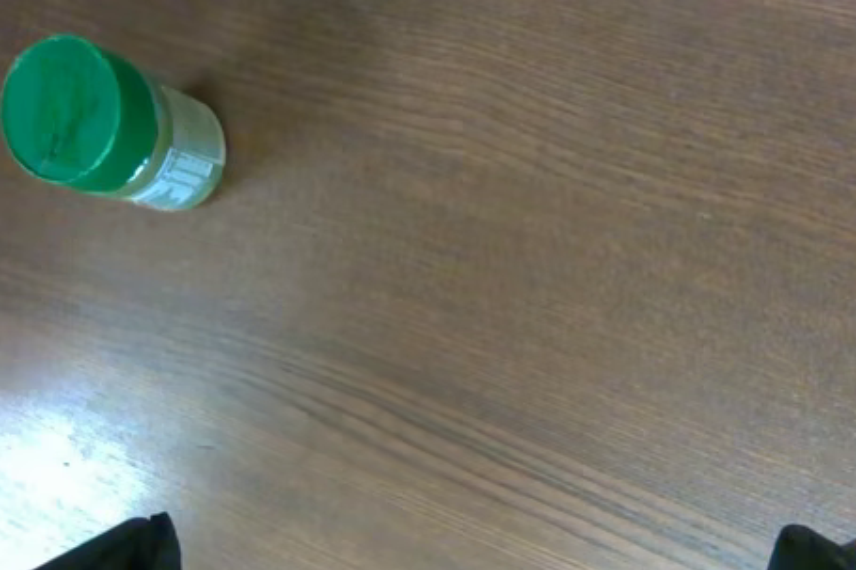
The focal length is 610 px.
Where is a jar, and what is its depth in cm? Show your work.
Location: (110, 136)
Endpoints: (81, 191), (141, 72)
Apparent span = sqrt((141 - 81)**2 + (191 - 72)**2) = 133 px
Actual span ~ 6.1 cm
Distance from the camera = focal length * actual span / apparent span = 610 * 6.1 / 133 = 28.0 cm
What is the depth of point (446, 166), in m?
0.321
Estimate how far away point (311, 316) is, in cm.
34.1
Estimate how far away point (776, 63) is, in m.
0.285
